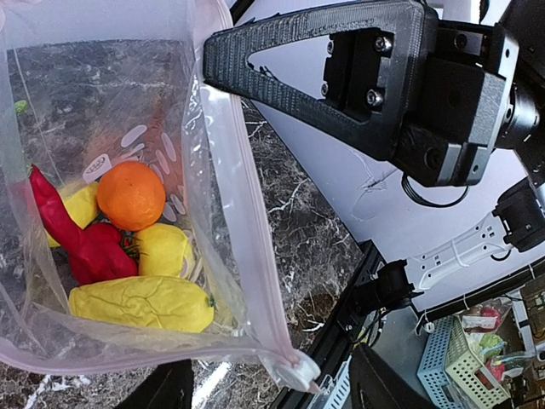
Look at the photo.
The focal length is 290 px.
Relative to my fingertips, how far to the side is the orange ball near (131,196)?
13.4 cm left.
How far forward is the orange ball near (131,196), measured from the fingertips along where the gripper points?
Approx. 18.3 cm.
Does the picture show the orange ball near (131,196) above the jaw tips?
Yes.
